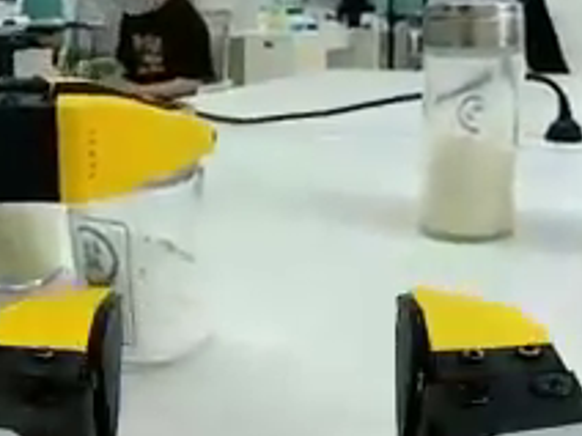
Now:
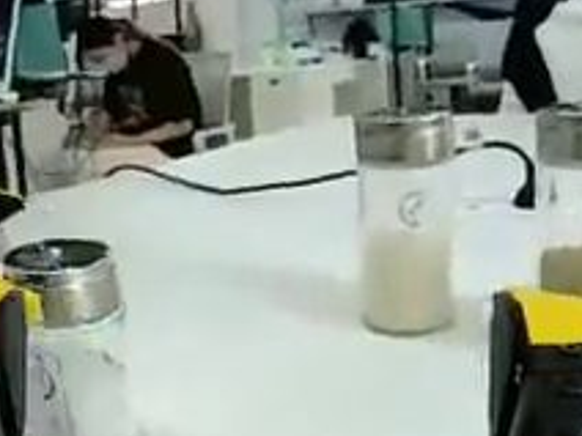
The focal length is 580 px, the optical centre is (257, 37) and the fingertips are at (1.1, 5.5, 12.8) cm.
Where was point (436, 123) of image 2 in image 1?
[510, 9]
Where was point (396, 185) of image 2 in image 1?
[458, 83]
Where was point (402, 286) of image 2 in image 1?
[465, 192]
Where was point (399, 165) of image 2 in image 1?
[469, 52]
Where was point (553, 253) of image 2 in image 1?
out of view
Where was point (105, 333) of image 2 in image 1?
[173, 218]
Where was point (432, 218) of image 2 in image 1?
[490, 126]
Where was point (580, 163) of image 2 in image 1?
out of view
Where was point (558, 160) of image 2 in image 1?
out of view
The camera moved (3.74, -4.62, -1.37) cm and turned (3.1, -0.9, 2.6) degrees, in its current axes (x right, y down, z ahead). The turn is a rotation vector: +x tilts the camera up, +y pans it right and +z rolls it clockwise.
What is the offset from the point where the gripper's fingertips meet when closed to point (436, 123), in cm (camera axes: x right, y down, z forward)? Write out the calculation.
Match in image 1: (510, 9)
Lens distortion: large, but it has little effect on this depth
Corrected for the turn = (510, 9) rotated by (-3.1, 0.9, -2.6) degrees = (520, 29)
Parallax in y = 29 - 123 = -94 px
Pixels from centre = 29 - 37 = -8 px
Depth = (focal length × move down - pixels from centre × move ahead) / parallax = (580 × (-4.62) - (-8) × (-1.37)) / (-94) = (-2679.6 - 10.96) / (-94) = -2690.56 / (-94) = 28.6 cm
Right of the camera ≈ 9.3 cm
Down from the camera ≈ 4.4 cm
From the fingertips = (right, down, depth) - fingertips = (9.3, 4.4, 28.6) - (1.1, 5.5, 12.8) = (8.2, -1.1, 15.8) cm
Between the fingers? no
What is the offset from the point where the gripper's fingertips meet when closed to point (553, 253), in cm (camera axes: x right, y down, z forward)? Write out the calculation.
Match in image 1: out of view, so can't triangulate
Depth by eye ≈ 23.5 cm
Right of the camera ≈ 14.0 cm
Down from the camera ≈ 10.2 cm
From the fingertips = (right, down, depth) - fingertips = (14.0, 10.2, 23.5) - (1.1, 5.5, 12.8) = (12.9, 4.7, 10.7) cm
Between the fingers? no
